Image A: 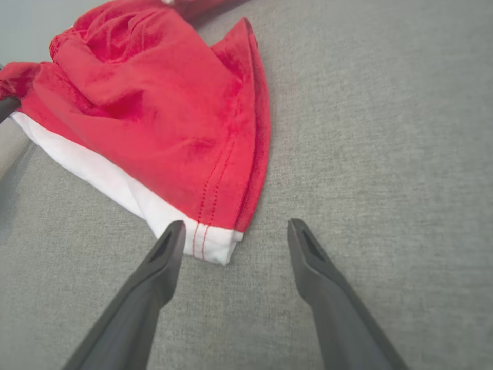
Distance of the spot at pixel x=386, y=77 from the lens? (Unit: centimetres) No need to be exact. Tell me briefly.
13 cm.
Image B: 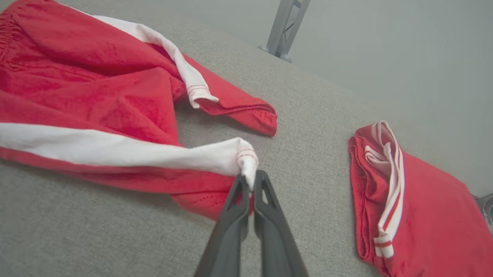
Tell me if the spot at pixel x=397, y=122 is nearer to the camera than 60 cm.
Yes
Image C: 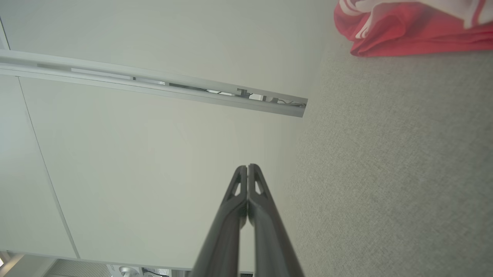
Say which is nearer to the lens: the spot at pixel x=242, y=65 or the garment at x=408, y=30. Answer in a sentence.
The nearer one is the garment at x=408, y=30.
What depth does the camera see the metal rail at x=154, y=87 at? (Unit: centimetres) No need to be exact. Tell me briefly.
Looks like 65 cm.
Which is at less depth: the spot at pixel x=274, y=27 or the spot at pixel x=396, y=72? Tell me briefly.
The spot at pixel x=396, y=72.
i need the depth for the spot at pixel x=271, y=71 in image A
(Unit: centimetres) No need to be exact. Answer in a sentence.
The spot at pixel x=271, y=71 in image A sits about 16 cm away.
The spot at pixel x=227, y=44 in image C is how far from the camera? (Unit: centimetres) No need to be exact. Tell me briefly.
About 59 cm from the camera.
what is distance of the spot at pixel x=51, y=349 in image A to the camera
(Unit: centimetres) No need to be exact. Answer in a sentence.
I'd estimate 14 cm.
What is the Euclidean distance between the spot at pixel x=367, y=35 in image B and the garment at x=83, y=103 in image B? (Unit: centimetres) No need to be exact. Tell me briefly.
approx 64 cm
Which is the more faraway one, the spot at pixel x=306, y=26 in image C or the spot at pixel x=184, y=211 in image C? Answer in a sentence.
The spot at pixel x=184, y=211 in image C is further away.
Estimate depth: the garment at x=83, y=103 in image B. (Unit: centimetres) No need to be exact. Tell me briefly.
17 cm, roughly.
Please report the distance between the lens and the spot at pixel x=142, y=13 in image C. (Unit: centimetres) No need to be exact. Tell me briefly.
Close to 54 cm.
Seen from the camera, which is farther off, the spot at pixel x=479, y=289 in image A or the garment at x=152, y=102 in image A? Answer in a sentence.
The garment at x=152, y=102 in image A lies farther out.
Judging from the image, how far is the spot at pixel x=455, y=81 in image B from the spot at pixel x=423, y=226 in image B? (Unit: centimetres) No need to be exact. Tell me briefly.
Somewhere around 58 cm.
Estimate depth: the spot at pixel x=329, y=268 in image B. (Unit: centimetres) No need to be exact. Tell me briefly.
Maybe 16 cm.
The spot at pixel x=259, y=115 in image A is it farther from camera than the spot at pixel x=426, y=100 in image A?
Yes
